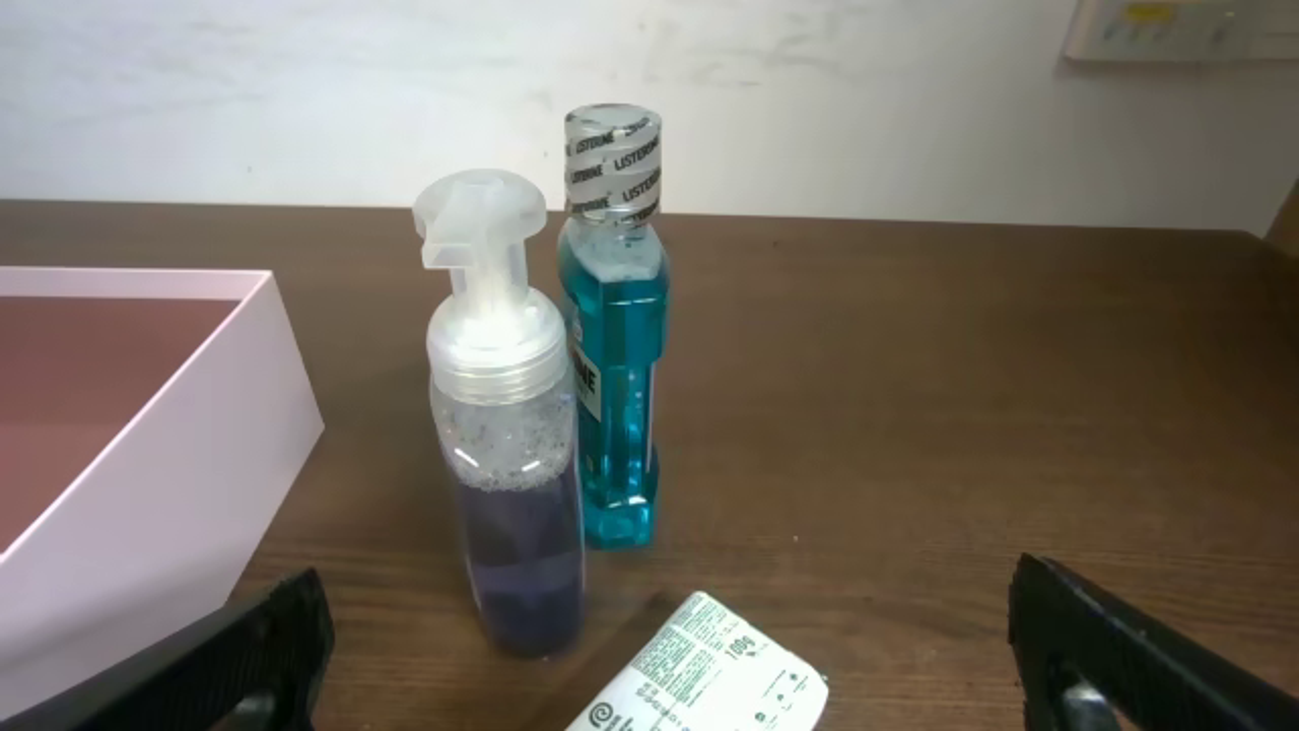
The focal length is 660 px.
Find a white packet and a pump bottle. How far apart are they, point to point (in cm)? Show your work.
White packet: pixel (701, 687), depth ≈ 20.5 cm
Pump bottle: pixel (498, 466), depth ≈ 18.9 cm
Difference in the image plane ≈ 9.3 cm
Depth difference = 20.5 - 18.9 = 1.6 cm
Straight-line distance = sqrt(difference in the image plane^2 + depth difference^2) = sqrt(9.3^2 + 1.6^2) = 9.4 cm
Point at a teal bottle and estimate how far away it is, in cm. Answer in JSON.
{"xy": [618, 366], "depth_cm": 22.7}
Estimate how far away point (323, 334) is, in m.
0.422
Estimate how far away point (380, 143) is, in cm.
56.7
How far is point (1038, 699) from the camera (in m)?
0.082
